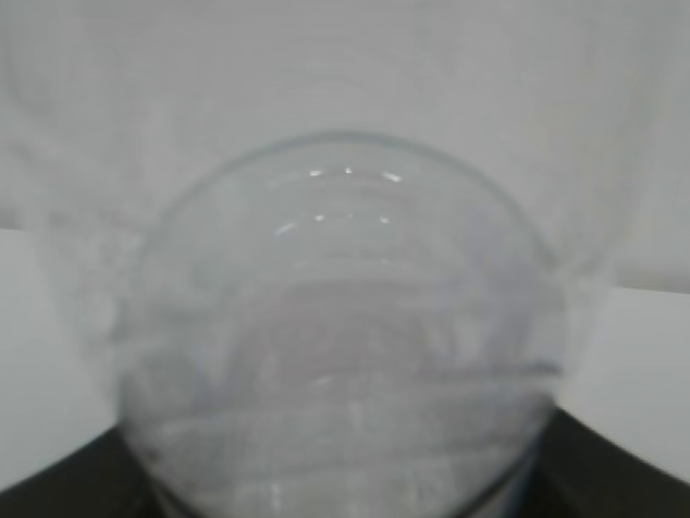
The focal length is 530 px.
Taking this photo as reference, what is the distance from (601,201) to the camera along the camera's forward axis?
0.277 m

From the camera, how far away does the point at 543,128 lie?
0.259 m

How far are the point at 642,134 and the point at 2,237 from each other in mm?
366

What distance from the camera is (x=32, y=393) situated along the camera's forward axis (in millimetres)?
243

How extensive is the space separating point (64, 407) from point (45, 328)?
0.057m

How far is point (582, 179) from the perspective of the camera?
0.889ft

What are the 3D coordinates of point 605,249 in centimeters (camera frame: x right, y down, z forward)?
(14.2, -0.5, 29.3)

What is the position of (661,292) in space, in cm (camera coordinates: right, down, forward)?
(16.5, 1.7, 28.2)

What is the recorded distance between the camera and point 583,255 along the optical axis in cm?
29.7

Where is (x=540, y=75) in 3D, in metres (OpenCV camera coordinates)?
(0.090, -0.085, 0.244)

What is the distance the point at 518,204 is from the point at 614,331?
78 millimetres

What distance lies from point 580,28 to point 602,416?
16.5 centimetres

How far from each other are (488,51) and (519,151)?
5.4cm

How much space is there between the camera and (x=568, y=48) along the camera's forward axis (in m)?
0.236

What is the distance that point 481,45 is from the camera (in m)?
0.241

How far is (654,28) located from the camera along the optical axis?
22.4cm

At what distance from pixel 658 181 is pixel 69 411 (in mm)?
294

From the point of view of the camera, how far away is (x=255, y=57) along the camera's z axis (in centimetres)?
26.3
